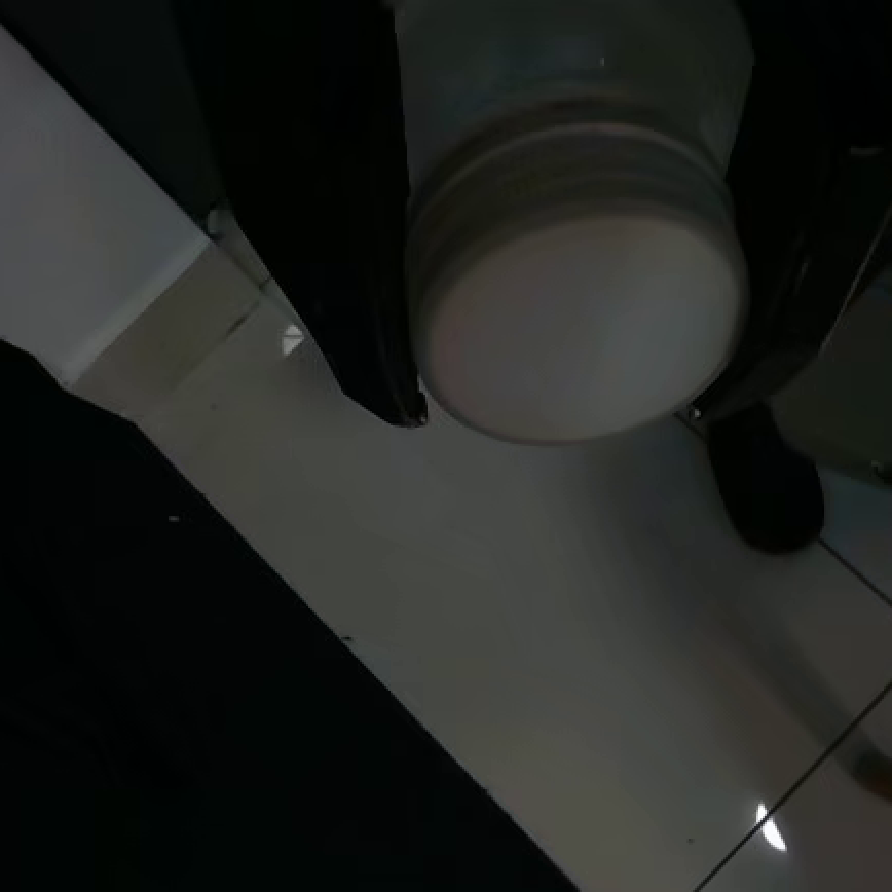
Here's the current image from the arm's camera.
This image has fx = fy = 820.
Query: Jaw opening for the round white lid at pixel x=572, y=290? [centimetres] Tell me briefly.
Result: The width across the round white lid at pixel x=572, y=290 works out to 3.0 cm.
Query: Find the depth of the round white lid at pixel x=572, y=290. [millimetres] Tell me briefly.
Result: The round white lid at pixel x=572, y=290 is at a depth of 72 mm.
